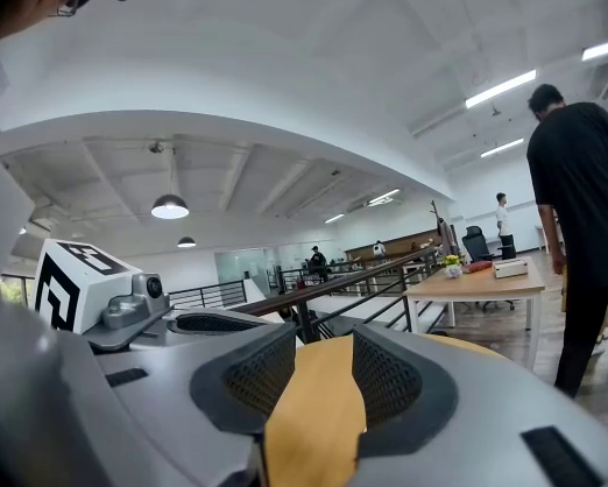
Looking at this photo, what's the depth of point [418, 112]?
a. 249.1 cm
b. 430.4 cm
a
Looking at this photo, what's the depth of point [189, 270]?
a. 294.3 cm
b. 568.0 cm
b
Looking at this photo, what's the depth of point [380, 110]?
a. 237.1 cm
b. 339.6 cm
a
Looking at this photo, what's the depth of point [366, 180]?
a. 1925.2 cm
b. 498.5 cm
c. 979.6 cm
b
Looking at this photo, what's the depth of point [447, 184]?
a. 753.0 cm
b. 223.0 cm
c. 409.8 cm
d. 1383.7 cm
c
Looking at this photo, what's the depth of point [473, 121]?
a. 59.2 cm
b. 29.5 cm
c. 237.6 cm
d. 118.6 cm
c
